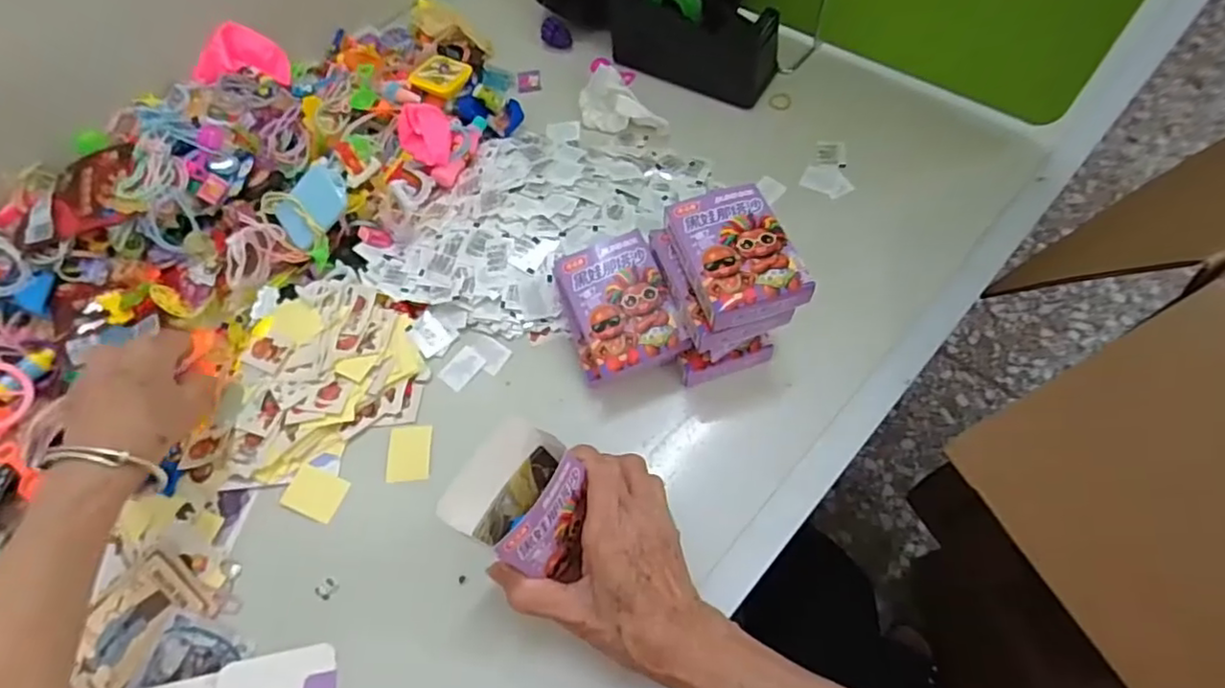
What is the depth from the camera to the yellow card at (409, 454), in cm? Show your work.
Opposite edges: (409, 425), (409, 481)
True size across the line of sight ≈ 4.0 cm
Apparent size = 481 - 425 = 56 px
Focal length ≈ 630 px
Depth = focal length · true size / apparent size = 630 · 4.0 / 56 = 45.0 cm
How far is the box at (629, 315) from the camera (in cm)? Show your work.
Opposite edges: (595, 242), (642, 368)
True size across the line of sight ≈ 9.6 cm
Apparent size = √((642 - 595)² + (368 - 242)²) = 134 px
Depth = focal length · true size / apparent size = 630 · 9.6 / 134 = 45.1 cm
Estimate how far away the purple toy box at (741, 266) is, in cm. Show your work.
Opposite edges: (711, 191), (769, 317)
True size across the line of sight ≈ 8.9 cm
Apparent size = √((769 - 711)² + (317 - 191)²) = 139 px
Depth = focal length · true size / apparent size = 630 · 8.9 / 139 = 40.3 cm
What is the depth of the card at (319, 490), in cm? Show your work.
Opposite edges: (289, 482), (339, 507)
True size across the line of sight ≈ 3.9 cm
Apparent size = √((339 - 289)² + (507 - 482)²) = 56 px
Depth = focal length · true size / apparent size = 630 · 3.9 / 56 = 43.9 cm
